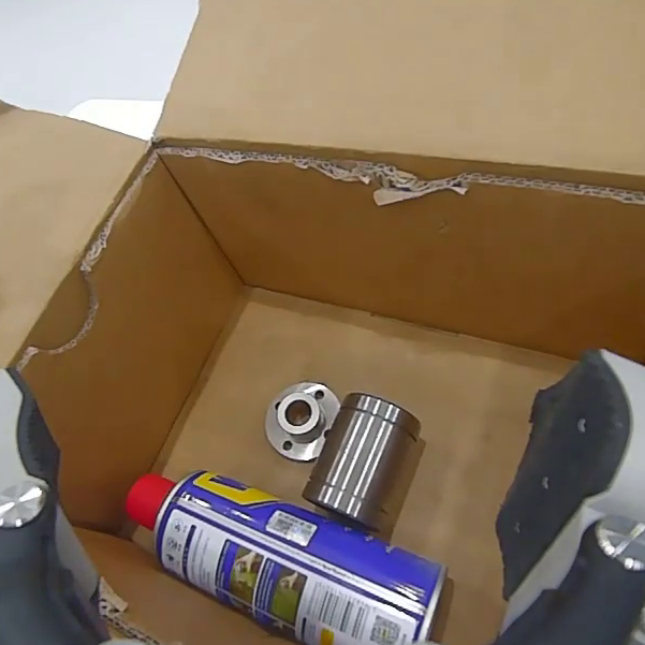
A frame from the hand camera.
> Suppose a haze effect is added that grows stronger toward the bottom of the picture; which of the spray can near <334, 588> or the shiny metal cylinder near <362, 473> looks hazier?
the spray can
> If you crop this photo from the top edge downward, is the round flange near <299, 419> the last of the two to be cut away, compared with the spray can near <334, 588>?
no
